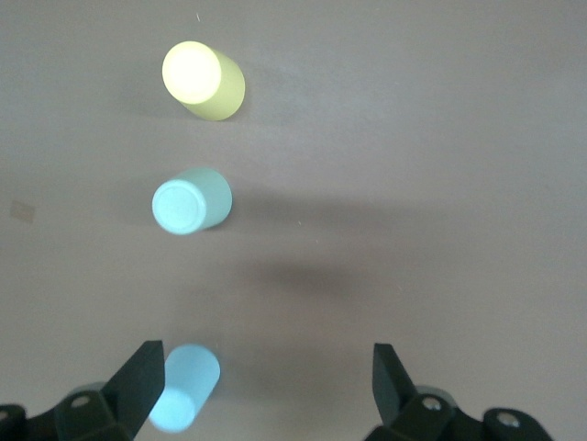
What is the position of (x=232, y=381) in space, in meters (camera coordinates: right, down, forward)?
(-0.088, 0.222, 0.491)

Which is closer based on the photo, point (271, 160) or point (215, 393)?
point (271, 160)

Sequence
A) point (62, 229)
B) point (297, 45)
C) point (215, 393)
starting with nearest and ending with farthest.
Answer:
point (297, 45)
point (62, 229)
point (215, 393)

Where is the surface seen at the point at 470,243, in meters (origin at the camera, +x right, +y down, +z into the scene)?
(0.219, 0.026, 0.444)

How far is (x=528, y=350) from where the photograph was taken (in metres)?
0.471

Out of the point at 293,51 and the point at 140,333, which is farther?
the point at 140,333

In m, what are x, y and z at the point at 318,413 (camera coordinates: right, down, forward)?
(0.032, 0.271, 0.499)

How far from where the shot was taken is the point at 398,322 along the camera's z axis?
46.8 centimetres

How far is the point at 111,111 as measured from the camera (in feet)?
1.387

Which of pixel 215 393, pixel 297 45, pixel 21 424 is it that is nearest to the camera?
pixel 21 424

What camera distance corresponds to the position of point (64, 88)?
41.9 cm

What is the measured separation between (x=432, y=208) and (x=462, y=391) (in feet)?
0.866

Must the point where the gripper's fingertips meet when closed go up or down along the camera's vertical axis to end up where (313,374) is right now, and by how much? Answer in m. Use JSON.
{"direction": "down", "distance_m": 0.149}

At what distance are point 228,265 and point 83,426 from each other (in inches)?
14.29

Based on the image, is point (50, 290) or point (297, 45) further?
point (50, 290)

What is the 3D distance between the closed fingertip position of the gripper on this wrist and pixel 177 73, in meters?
0.281

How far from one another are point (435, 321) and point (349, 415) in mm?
181

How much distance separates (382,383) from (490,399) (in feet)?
1.528

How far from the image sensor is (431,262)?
0.450 metres

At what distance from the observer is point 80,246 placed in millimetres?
457

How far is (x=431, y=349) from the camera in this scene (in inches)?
18.68

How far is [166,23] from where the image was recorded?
0.402 m

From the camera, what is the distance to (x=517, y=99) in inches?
16.13

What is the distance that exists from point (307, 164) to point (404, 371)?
0.331 m

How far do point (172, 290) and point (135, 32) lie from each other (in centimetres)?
31.5

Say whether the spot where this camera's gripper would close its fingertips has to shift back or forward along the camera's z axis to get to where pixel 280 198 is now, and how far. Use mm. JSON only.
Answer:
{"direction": "forward", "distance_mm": 275}

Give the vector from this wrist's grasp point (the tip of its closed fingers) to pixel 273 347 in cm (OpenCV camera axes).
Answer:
(-1.9, 11.0, 31.6)
